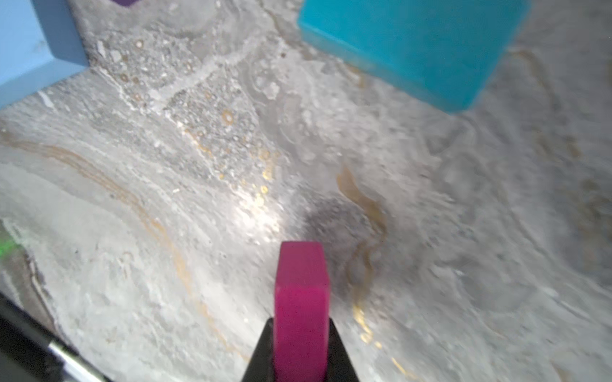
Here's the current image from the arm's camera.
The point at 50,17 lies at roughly 93 mm from the camera.
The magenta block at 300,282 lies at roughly 69 mm from the camera.
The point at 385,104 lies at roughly 91 mm from the camera.
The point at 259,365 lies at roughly 68 mm from the camera.
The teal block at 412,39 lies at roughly 78 mm from the camera.
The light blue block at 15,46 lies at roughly 92 mm from the camera.
